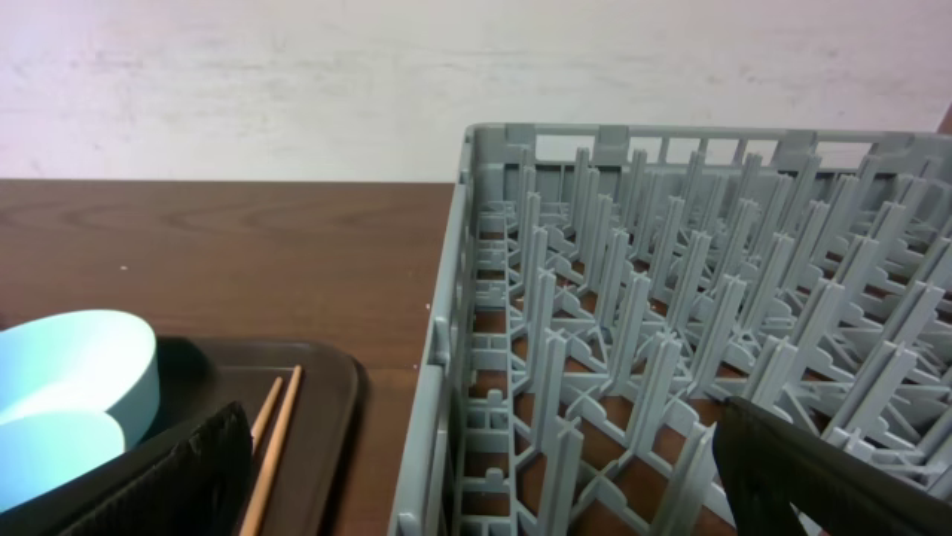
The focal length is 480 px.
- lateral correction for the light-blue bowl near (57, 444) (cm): left 16.8
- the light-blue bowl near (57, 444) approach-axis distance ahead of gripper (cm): 7.3
